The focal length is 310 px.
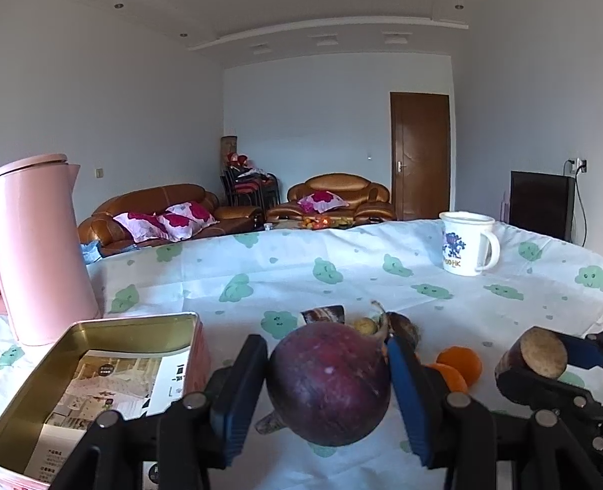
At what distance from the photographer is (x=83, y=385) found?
0.216 meters

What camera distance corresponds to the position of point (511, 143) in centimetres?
220.1

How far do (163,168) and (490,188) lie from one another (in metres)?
3.717

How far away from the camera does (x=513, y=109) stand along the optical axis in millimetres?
2057

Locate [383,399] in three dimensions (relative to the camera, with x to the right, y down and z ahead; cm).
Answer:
(2.9, 5.5, 9.6)

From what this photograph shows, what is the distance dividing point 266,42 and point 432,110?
2.554 metres

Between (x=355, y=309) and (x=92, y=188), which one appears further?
(x=92, y=188)

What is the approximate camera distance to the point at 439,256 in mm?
529

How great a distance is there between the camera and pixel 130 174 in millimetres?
2841

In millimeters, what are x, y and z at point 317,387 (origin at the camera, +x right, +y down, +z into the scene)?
(5, 46, 93)

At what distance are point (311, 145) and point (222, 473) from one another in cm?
453.0

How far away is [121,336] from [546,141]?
2511 millimetres

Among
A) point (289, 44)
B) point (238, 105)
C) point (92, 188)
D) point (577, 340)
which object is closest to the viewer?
point (577, 340)

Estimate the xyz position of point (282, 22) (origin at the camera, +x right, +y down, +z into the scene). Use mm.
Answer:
(-301, -2847, 3155)

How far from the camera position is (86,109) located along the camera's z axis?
214.0cm

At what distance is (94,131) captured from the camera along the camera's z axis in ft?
7.525

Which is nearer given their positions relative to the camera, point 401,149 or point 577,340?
point 577,340

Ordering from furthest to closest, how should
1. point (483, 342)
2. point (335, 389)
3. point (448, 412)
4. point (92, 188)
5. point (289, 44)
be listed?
point (289, 44)
point (92, 188)
point (483, 342)
point (335, 389)
point (448, 412)

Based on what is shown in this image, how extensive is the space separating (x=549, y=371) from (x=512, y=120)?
293.0 centimetres

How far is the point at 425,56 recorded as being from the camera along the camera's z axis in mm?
3682

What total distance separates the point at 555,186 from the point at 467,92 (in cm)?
263.5

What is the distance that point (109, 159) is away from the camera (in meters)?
2.530

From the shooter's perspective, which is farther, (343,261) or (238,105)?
(238,105)
